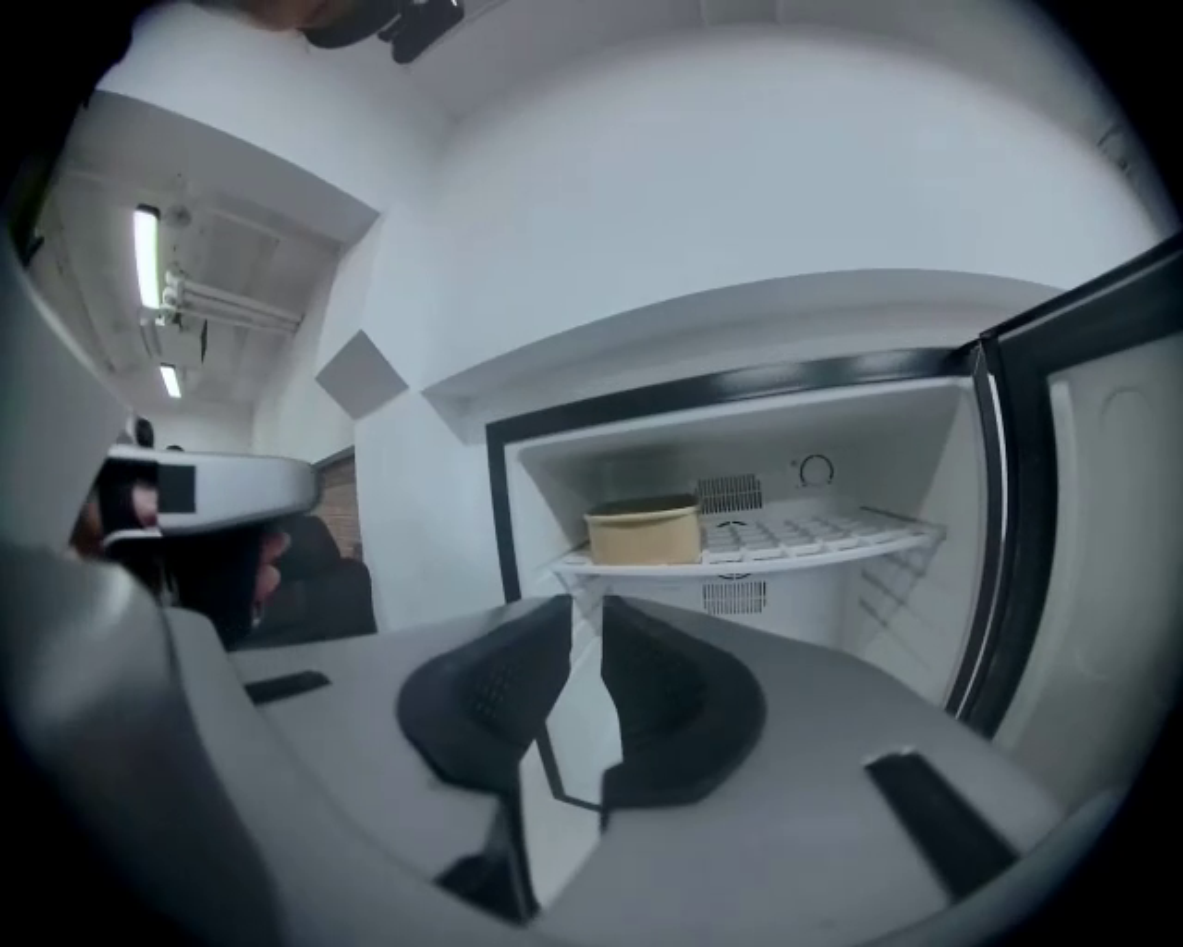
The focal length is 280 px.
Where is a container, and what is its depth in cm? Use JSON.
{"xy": [655, 531], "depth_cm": 21.8}
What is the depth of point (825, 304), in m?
0.435
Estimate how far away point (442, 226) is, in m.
0.717
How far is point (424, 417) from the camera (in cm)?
71.4
